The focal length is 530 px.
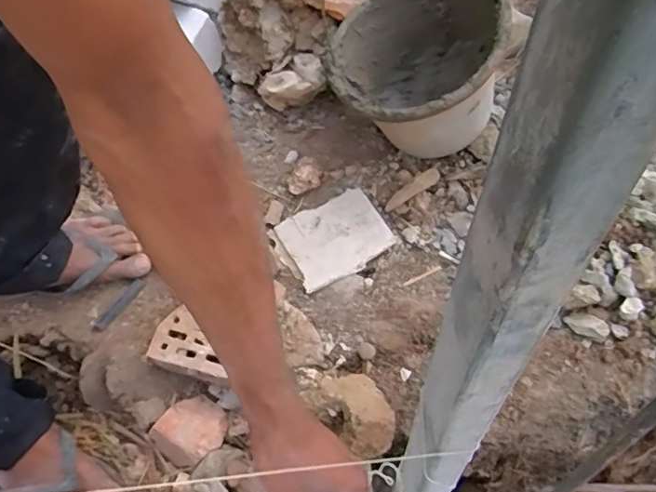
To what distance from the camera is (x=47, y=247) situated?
2.203 ft

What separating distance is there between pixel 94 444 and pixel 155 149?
21.01 inches

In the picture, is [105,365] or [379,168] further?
[379,168]

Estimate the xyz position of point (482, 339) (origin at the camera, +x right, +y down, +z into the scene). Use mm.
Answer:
(50, 30, 170)

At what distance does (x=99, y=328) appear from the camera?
71.5cm

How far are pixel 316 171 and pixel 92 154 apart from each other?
1.746 ft

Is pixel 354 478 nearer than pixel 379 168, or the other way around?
pixel 354 478

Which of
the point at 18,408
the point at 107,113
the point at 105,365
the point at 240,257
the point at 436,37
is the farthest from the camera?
the point at 436,37

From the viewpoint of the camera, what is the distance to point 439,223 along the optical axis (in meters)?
0.777

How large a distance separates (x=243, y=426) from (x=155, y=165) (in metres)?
0.454

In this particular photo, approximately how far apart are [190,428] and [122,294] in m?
0.221

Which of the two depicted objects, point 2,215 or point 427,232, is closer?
point 2,215

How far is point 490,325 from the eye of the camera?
0.532 ft

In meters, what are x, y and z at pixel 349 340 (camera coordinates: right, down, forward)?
(0.029, 0.128, 0.711)

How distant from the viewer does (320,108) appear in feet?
2.913

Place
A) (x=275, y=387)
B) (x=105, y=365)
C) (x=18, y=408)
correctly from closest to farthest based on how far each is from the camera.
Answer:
(x=275, y=387), (x=18, y=408), (x=105, y=365)

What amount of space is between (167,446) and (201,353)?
0.120 meters

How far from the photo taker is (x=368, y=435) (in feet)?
1.935

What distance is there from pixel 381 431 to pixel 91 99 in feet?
1.530

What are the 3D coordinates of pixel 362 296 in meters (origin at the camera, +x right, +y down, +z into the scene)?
(0.048, 0.070, 0.733)

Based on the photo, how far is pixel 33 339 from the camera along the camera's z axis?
28.59 inches

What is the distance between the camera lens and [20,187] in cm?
54.7

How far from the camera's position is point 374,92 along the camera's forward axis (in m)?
0.822
